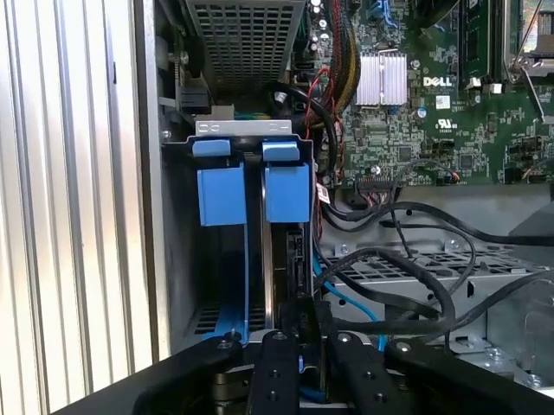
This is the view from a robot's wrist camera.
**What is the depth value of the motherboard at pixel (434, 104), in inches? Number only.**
11.9

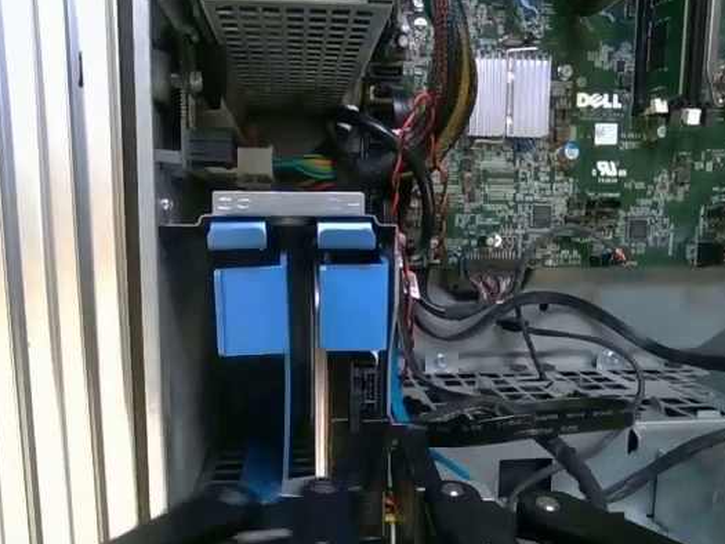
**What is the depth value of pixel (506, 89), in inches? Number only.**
11.7

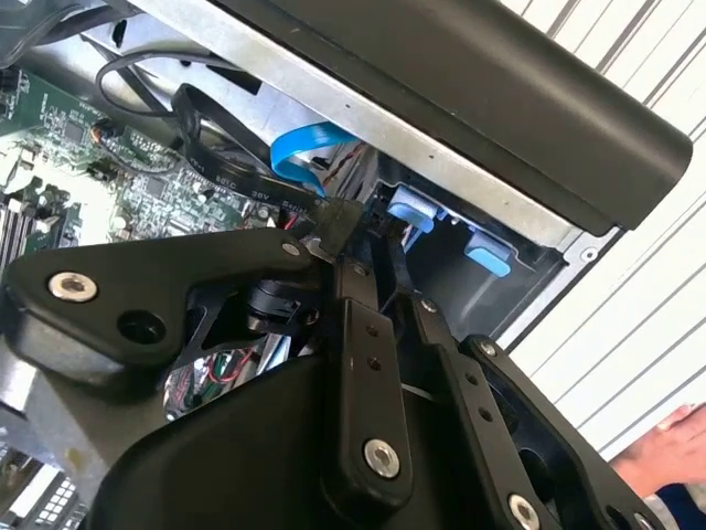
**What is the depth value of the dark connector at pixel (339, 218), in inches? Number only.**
4.9

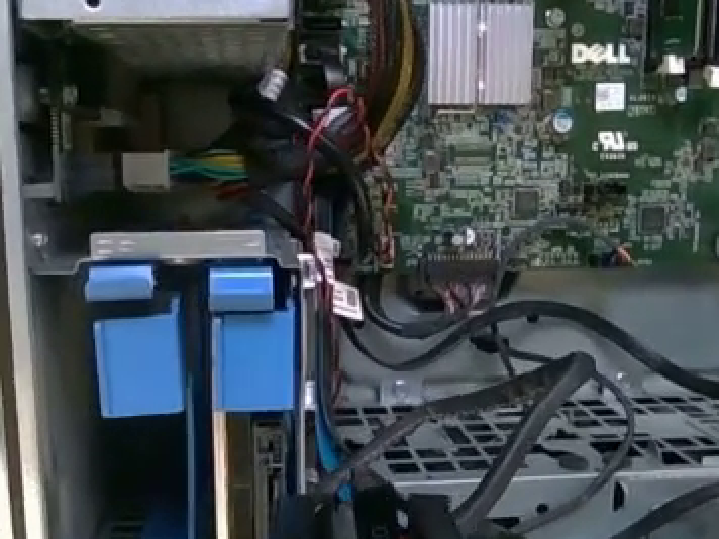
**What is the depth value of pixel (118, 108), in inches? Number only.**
9.8

